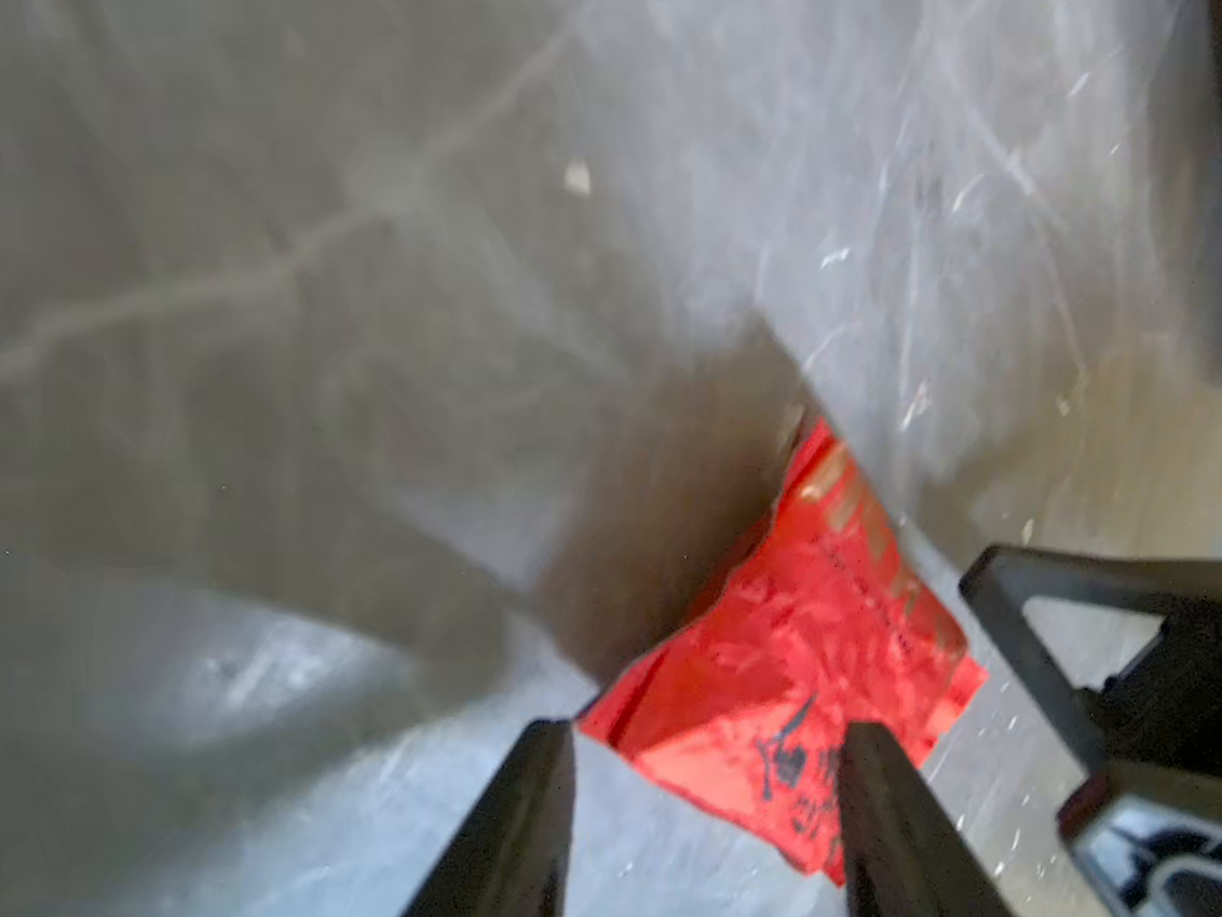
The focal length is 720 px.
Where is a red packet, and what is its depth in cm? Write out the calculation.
Location: (824, 639)
Endpoints: (703, 809), (901, 561)
Size in pixels = √((901 - 703)² + (809 - 561)²) = 317 px
Actual size ≈ 5.1 cm
Distance from the camera = focal length × actual size / size in pixels = 720 × 5.1 / 317 = 11.6 cm
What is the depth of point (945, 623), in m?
0.143
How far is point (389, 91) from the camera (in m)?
0.074
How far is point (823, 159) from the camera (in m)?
0.119
